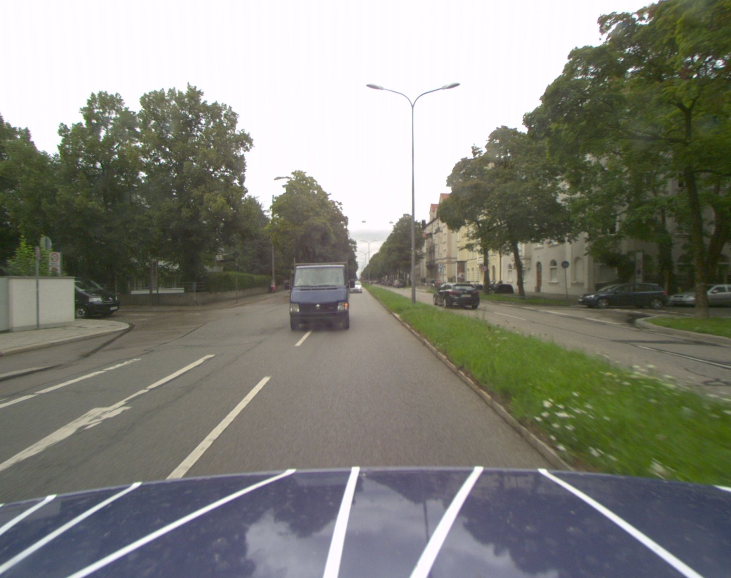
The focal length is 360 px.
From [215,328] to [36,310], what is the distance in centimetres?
541

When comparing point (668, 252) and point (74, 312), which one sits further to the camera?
point (668, 252)

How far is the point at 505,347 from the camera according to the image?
6.77 m

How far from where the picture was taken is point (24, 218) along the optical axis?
19637 millimetres

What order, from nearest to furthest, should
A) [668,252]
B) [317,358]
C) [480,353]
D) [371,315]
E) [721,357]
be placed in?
1. [480,353]
2. [317,358]
3. [721,357]
4. [371,315]
5. [668,252]

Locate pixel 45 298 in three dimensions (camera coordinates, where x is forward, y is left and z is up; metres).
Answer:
(11.92, 10.75, -0.30)

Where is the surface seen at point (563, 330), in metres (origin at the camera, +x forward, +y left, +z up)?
(12.59, -6.70, -1.41)

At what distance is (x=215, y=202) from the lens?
65.3ft

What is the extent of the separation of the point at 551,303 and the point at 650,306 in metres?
5.63

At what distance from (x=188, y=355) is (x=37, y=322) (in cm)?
696

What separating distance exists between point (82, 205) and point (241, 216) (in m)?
8.12

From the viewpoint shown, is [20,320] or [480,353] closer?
[480,353]

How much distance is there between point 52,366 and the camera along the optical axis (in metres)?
8.20

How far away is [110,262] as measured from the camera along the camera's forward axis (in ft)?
76.3

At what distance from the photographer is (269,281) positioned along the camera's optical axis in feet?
138

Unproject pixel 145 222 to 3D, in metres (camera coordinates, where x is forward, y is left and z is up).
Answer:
(21.26, 13.14, 3.96)

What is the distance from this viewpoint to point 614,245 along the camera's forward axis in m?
27.8

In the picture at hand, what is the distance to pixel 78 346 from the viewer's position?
10383 mm

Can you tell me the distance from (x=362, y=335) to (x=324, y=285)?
2.67 metres

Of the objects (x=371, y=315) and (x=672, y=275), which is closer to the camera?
(x=371, y=315)

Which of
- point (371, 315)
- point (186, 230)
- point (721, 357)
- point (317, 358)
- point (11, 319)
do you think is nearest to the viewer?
point (317, 358)

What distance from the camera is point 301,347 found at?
9.17 metres

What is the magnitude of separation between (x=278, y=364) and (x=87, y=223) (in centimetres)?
1997
